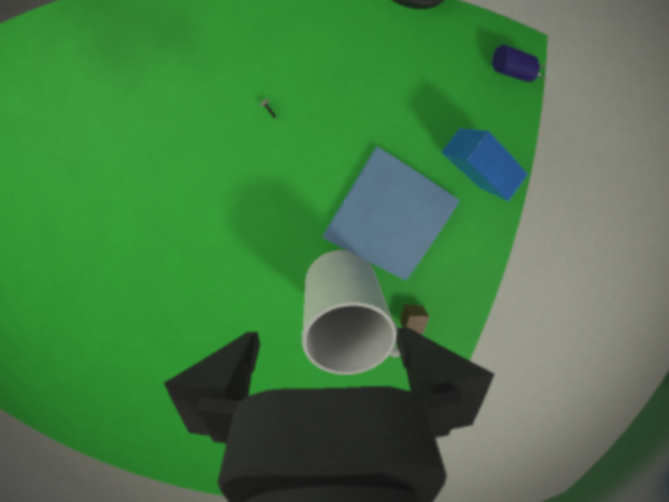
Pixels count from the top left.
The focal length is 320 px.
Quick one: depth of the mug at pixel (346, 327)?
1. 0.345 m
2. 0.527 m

1

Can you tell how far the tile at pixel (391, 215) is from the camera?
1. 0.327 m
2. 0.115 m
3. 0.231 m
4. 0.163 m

1

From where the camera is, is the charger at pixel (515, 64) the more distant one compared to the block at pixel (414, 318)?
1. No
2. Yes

1

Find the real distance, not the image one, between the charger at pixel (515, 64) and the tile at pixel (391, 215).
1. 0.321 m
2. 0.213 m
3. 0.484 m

2

